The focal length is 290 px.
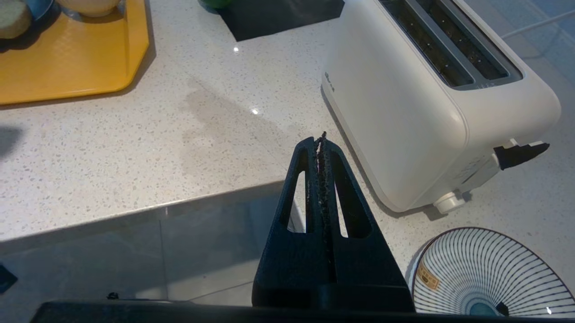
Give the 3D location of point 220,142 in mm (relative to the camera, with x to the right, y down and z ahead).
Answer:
(-88, -27, 376)

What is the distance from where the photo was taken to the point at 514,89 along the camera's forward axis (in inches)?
9.81

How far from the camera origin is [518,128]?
0.238 m

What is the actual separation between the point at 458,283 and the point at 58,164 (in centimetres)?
46.9

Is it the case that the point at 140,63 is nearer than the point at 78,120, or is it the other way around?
the point at 78,120

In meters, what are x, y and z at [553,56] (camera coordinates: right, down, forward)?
(0.533, -0.216, 0.578)

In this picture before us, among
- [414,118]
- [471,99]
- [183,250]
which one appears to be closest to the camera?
[471,99]

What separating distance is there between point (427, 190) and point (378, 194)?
67 millimetres

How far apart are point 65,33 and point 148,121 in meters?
0.215

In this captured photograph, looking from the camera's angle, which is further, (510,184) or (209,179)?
(510,184)

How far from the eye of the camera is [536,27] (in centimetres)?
58.4

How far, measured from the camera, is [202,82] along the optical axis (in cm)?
42.2

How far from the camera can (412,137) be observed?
0.266 metres

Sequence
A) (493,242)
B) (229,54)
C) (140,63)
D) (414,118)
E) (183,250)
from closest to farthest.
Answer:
(414,118), (493,242), (140,63), (229,54), (183,250)

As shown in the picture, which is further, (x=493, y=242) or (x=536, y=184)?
(x=536, y=184)

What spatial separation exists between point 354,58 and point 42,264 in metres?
1.273

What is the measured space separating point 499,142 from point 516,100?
4.0 cm

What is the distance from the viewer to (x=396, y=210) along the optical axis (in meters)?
0.330

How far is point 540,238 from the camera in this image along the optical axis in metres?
0.371

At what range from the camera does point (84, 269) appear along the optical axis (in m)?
1.034

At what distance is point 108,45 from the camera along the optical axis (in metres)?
0.432

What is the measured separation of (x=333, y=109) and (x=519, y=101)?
0.207m

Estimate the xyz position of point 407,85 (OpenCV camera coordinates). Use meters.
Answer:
(0.106, -0.070, 0.259)
